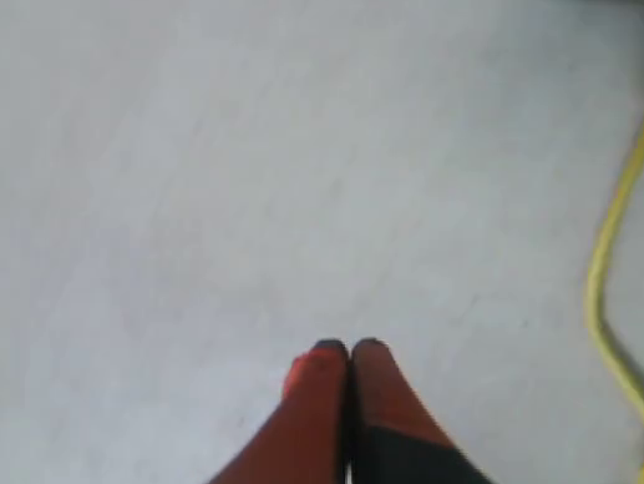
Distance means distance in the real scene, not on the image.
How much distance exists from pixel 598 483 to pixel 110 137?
0.684ft

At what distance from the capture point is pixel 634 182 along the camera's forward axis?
190 mm

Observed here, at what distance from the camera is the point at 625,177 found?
190 mm

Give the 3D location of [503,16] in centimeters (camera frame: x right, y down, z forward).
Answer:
(5.8, -7.1, 19.1)

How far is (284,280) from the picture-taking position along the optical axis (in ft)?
0.72

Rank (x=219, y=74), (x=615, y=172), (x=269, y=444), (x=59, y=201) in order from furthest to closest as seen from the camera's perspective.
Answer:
(x=59, y=201) → (x=219, y=74) → (x=615, y=172) → (x=269, y=444)

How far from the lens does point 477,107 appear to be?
0.646ft

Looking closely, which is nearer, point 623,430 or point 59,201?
point 623,430

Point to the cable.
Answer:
(596, 282)

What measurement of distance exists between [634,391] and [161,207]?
0.17m

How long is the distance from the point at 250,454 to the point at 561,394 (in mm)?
158

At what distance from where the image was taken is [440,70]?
0.20 meters

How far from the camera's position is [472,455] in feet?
0.70

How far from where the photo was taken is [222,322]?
8.95 inches

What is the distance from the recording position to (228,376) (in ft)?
0.75

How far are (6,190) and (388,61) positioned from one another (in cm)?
15.1

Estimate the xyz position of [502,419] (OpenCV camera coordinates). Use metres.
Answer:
(0.062, 0.061, 0.211)

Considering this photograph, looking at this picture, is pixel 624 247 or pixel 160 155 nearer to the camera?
pixel 624 247
